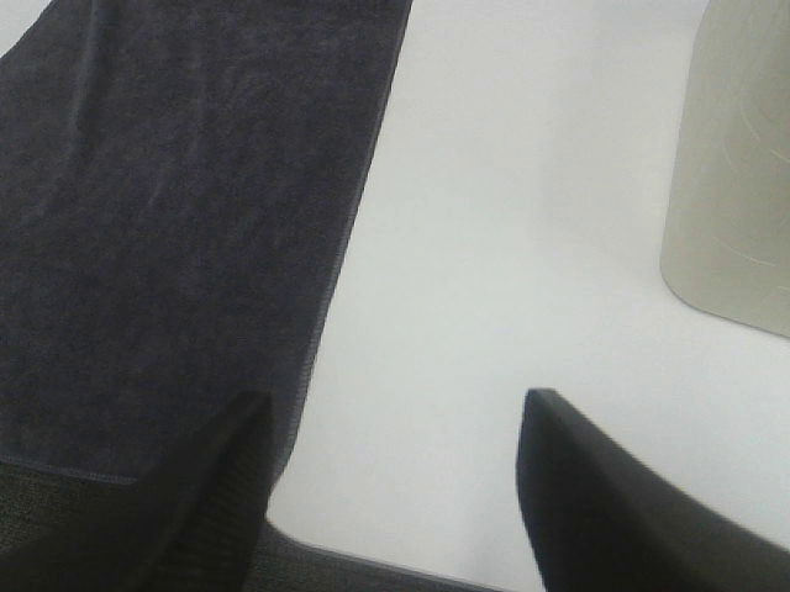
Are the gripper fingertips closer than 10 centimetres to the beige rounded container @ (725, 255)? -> No
